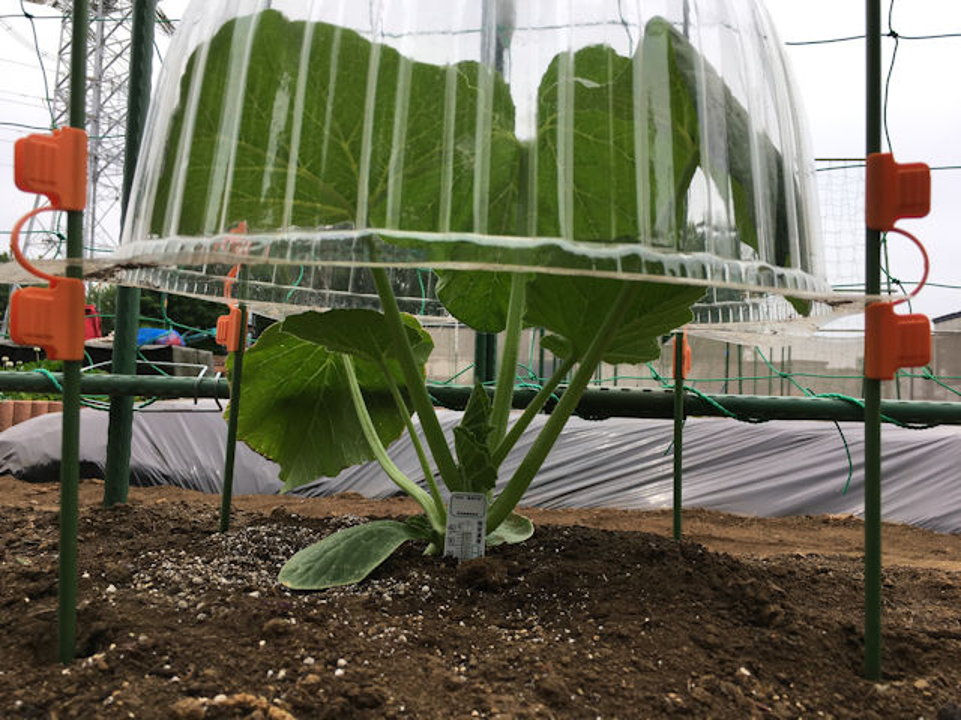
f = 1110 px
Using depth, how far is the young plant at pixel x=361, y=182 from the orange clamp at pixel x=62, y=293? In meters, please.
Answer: 0.188 m
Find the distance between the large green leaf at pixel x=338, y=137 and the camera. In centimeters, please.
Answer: 58.5 cm
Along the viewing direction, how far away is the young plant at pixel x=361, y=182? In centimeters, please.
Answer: 57.0 cm
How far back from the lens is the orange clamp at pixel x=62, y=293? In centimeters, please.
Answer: 62.0 cm
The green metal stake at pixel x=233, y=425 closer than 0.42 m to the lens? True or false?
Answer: false
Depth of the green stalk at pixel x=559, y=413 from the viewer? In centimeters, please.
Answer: 76.2 cm
